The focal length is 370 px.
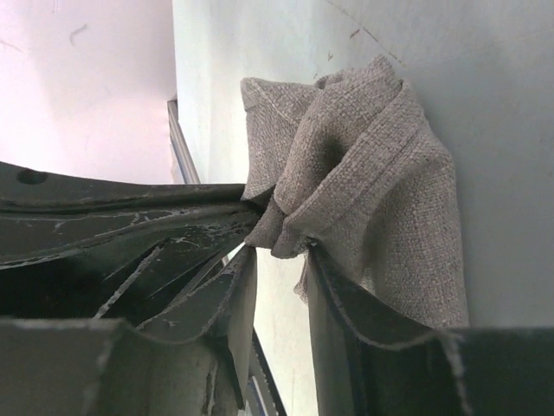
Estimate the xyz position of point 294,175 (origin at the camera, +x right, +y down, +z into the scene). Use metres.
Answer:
(0.005, -0.010, 0.110)

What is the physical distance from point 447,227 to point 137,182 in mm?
721

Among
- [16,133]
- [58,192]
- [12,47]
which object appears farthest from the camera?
[16,133]

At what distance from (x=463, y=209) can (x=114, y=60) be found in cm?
57.7

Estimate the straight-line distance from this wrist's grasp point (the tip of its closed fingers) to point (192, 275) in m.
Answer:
0.04

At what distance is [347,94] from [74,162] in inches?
26.47

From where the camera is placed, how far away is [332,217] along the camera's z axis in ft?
0.35

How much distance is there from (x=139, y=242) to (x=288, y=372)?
21.3 cm

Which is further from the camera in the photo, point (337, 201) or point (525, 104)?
point (337, 201)

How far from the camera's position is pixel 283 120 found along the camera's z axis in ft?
0.38

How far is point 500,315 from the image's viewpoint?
0.330 ft

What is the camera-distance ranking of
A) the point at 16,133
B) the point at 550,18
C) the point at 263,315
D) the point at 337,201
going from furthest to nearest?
the point at 16,133 > the point at 263,315 > the point at 337,201 > the point at 550,18

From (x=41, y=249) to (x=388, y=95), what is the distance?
11.3cm

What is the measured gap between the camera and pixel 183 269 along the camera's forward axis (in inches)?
5.77

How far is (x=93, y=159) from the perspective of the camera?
2.190ft

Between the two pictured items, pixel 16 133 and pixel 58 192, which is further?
pixel 16 133

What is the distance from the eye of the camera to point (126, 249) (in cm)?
13.0

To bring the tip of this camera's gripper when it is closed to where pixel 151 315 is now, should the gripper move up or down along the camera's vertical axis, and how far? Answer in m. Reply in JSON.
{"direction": "down", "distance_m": 0.027}

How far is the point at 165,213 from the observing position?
130 mm

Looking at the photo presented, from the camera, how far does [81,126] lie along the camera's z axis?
2.011 feet

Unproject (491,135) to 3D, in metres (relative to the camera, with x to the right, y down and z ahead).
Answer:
(0.054, -0.018, 0.093)

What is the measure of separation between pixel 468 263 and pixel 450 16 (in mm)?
68

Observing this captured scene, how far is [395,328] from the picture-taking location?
69 mm

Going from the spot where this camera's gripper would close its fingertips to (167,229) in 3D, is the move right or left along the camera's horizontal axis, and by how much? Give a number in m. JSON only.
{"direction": "left", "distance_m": 0.039}

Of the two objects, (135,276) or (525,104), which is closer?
(525,104)

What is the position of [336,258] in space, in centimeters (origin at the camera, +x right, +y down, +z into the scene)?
(2.0, 1.7, 12.2)

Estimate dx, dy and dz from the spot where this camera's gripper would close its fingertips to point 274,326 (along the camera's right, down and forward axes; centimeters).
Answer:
(-0.3, 8.0, 15.6)
